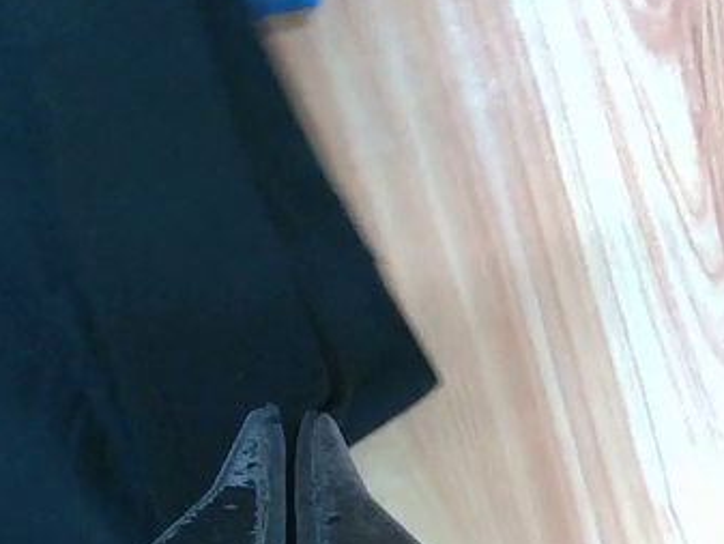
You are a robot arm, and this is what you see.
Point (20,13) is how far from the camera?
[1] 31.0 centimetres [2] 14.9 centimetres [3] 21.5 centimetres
3
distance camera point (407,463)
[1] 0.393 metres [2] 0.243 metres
2
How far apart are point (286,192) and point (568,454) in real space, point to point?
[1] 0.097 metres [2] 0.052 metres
1
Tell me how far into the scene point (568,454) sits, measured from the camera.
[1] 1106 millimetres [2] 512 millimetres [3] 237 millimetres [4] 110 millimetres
3
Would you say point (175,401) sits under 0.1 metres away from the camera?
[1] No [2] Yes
1
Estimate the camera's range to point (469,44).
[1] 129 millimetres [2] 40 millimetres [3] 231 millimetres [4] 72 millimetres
3
